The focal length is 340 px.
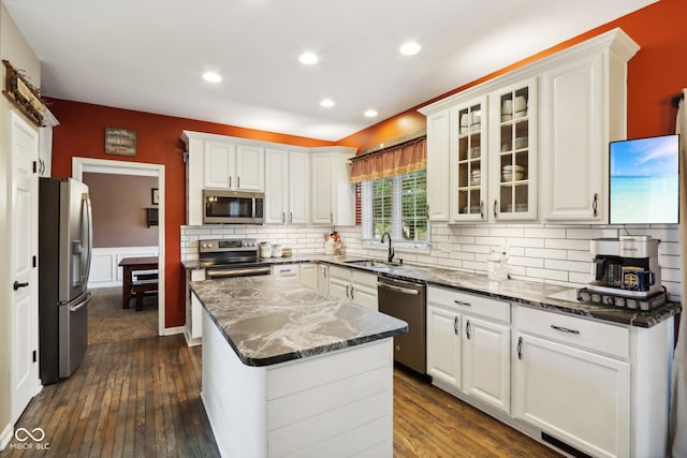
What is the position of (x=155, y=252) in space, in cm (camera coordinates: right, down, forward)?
(-441, 55, 805)

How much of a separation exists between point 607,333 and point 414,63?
2358mm

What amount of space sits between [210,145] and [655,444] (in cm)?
458

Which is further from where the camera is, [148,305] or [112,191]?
[112,191]

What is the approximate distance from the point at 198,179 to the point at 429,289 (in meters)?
2.98

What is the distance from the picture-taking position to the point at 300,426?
4.46 feet

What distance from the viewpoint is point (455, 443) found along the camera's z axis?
2148 millimetres

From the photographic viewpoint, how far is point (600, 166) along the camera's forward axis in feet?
6.80

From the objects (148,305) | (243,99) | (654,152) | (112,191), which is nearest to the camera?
(654,152)

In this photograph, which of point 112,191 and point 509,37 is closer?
point 509,37

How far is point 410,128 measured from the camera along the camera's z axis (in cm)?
399

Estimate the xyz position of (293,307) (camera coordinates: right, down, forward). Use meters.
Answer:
(-0.28, 0.44, 1.92)

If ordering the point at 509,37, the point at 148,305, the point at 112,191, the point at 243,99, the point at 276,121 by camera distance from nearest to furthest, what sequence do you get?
the point at 509,37 < the point at 243,99 < the point at 276,121 < the point at 148,305 < the point at 112,191

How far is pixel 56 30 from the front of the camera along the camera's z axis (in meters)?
2.44

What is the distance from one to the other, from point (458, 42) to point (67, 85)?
3.65m

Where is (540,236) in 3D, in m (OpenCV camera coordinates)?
(1.54, 0.06, 2.69)

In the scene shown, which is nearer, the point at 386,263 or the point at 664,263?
the point at 664,263

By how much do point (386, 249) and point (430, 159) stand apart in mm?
1501

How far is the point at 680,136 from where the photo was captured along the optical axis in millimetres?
1852

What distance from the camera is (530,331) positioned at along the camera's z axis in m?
2.12

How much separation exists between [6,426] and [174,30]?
2.83 metres

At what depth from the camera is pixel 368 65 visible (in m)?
2.95

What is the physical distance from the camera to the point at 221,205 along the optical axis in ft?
14.0
